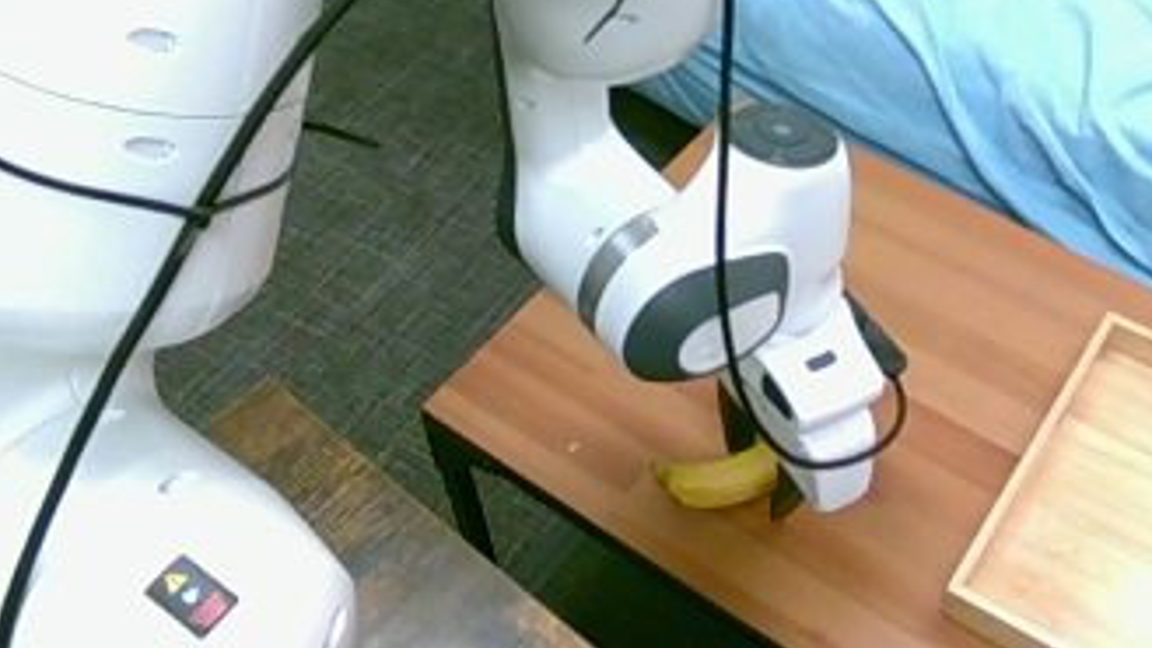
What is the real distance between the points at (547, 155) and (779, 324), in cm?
16.4
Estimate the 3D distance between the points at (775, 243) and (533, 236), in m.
0.145
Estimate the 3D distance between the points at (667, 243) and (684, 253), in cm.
1.3
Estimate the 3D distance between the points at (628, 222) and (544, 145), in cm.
7.0
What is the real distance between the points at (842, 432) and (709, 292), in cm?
17.2
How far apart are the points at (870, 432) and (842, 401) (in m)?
0.040
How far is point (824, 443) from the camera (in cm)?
89.1
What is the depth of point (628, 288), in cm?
79.8
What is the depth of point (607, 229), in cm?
81.5
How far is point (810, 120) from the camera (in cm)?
84.0
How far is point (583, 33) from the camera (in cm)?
63.0
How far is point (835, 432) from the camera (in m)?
0.894
